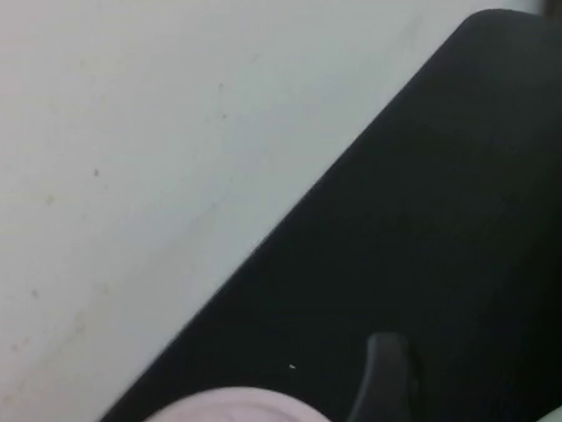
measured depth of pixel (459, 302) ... 43 centimeters
